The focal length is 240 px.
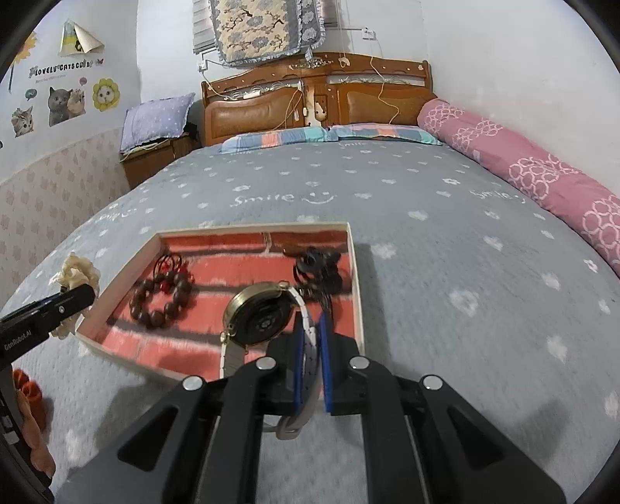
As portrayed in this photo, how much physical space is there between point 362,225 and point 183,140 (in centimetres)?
171.0

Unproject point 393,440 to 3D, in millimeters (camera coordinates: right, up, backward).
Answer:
(19, -43, -41)

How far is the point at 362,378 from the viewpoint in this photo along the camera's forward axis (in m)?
0.067

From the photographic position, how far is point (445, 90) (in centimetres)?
118.6

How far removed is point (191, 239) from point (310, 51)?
5.269 ft

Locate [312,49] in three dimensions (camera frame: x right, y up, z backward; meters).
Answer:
(0.012, 1.415, -1.201)

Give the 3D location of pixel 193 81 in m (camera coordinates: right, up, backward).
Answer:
(-0.985, 1.453, -1.436)

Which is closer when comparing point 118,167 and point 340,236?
point 340,236

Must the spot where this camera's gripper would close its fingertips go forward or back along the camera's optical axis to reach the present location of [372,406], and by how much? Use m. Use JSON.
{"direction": "back", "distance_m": 0.076}

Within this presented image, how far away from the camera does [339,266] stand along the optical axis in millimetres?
303

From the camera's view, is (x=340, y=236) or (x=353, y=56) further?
(x=353, y=56)

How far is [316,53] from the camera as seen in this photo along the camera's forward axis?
1.302 m

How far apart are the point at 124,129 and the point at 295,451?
230.8cm

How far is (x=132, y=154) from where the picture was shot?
1376mm

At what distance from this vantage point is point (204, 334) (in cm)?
22.4

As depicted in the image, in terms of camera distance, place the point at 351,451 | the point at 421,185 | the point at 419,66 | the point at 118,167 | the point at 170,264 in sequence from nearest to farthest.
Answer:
the point at 351,451 → the point at 170,264 → the point at 421,185 → the point at 419,66 → the point at 118,167

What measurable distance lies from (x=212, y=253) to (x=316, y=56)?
175.9cm

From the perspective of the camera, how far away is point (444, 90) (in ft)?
3.935

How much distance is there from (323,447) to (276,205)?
441mm

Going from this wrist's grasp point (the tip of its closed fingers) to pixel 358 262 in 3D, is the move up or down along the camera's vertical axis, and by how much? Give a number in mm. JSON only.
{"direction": "up", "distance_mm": 26}

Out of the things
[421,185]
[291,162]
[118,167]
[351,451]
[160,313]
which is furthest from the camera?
[118,167]

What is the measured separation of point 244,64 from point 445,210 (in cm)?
184.9

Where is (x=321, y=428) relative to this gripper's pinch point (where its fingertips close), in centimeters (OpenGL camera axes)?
(0.6, -9.4, -1.6)

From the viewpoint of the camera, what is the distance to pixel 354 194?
52.4 cm

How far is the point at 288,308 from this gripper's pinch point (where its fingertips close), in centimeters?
1.5

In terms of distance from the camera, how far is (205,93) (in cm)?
146.5

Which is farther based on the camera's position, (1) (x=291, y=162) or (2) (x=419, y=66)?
(2) (x=419, y=66)
